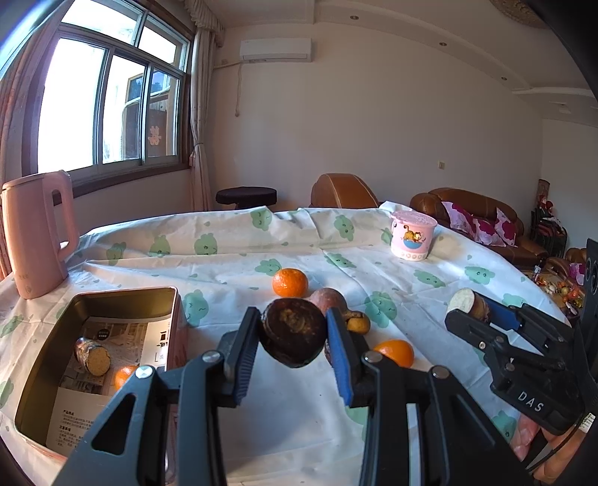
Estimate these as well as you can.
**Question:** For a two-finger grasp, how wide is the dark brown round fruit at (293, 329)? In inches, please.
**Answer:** ~1.3 in.

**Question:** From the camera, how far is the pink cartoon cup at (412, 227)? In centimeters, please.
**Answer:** ~39.5 cm.

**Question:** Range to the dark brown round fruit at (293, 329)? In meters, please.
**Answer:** ~0.103 m.

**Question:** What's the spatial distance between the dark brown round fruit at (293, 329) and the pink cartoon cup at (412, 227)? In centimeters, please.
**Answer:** ~38.1 cm.

